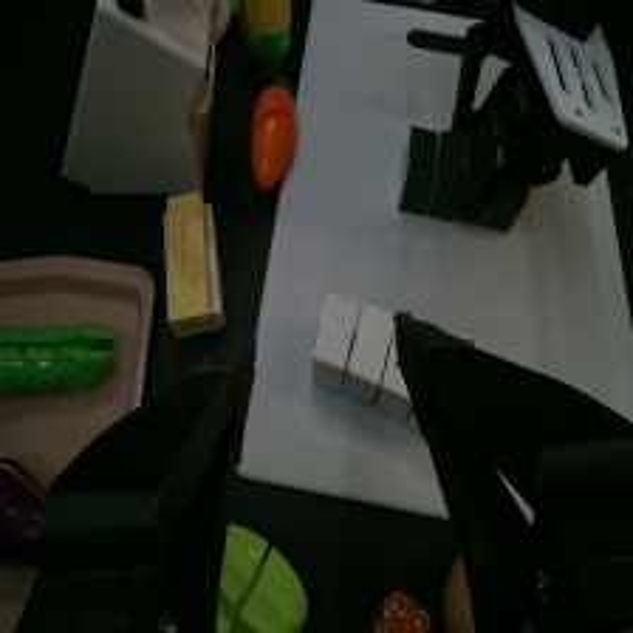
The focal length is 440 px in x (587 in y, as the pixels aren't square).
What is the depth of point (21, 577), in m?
0.253
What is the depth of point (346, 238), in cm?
34.4
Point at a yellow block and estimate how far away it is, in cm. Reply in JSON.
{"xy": [199, 264], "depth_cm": 29.9}
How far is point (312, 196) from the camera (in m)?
0.357
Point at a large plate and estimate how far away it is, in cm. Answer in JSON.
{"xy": [72, 433], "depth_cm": 28.4}
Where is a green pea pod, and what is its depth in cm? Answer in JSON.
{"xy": [38, 354], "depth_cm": 27.7}
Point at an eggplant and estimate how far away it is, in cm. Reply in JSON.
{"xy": [4, 507], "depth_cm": 23.5}
